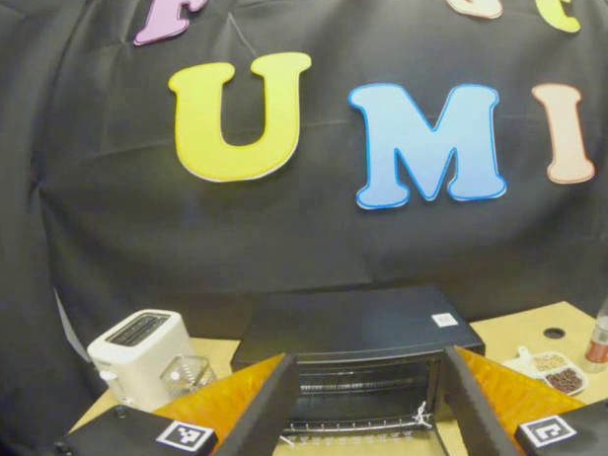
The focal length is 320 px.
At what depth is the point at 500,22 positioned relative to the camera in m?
0.550

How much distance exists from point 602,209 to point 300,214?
0.848 metres

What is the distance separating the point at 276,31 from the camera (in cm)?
63.6

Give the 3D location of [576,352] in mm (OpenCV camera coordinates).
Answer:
(555, 322, 429)

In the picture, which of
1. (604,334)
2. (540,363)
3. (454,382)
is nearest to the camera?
(454,382)

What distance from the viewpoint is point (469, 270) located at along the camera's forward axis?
68.4cm

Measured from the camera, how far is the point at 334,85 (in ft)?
2.126

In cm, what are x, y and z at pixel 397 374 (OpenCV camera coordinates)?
(15.1, 29.6, 48.2)

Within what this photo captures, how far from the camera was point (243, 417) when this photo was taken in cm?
8.9

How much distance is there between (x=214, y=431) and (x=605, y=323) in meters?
0.606

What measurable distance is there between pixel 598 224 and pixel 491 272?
394mm

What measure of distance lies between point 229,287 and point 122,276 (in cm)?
33.6

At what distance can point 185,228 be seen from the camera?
730 mm

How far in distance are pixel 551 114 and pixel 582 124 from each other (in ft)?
0.401

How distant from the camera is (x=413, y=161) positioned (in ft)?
2.147

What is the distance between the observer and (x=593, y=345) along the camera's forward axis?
0.352 meters

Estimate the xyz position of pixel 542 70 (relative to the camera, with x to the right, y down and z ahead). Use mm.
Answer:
(616, -484, 561)

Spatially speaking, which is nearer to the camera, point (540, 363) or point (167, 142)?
point (540, 363)

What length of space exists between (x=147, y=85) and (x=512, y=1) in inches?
41.88

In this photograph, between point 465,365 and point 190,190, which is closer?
point 465,365

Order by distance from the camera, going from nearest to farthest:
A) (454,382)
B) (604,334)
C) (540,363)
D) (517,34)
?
(454,382), (604,334), (540,363), (517,34)

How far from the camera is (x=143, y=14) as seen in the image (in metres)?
0.653
